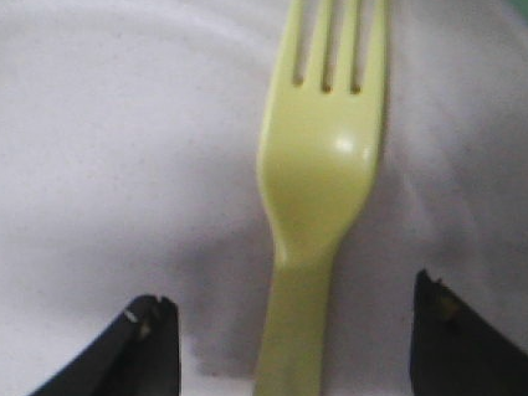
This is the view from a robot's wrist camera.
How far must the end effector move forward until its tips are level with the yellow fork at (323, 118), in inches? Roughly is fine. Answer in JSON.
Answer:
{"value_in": 1}
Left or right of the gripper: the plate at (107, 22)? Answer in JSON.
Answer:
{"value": "left"}
